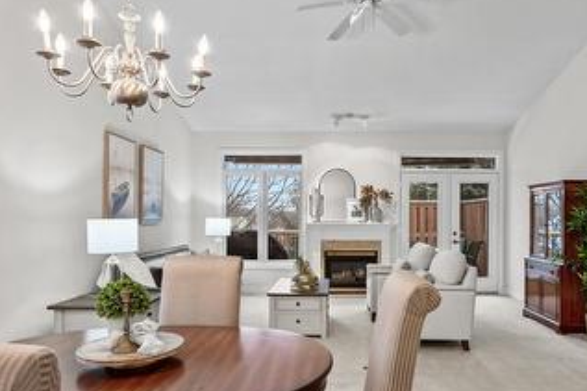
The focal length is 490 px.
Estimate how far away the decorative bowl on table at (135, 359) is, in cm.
170.2
